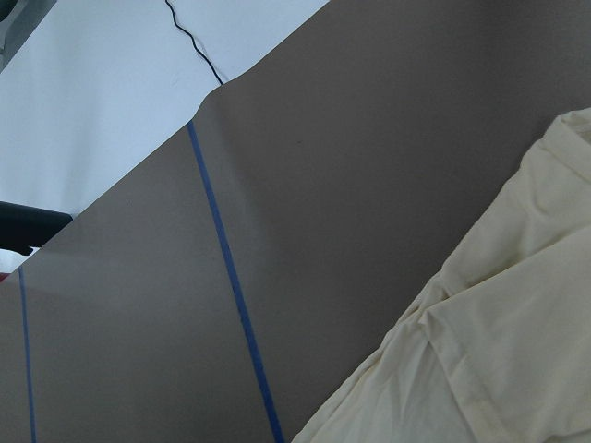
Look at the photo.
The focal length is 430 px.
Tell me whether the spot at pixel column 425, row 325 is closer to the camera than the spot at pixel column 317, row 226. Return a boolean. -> true
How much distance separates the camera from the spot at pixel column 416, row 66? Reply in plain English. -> The camera sees the spot at pixel column 416, row 66 at a depth of 362 mm.
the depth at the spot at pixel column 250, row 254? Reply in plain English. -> From the viewpoint of this photo, the spot at pixel column 250, row 254 is 424 mm away.
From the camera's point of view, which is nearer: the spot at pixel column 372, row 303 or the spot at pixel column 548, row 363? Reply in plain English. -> Depth-wise, of the spot at pixel column 372, row 303 and the spot at pixel column 548, row 363, the nearer is the spot at pixel column 548, row 363.
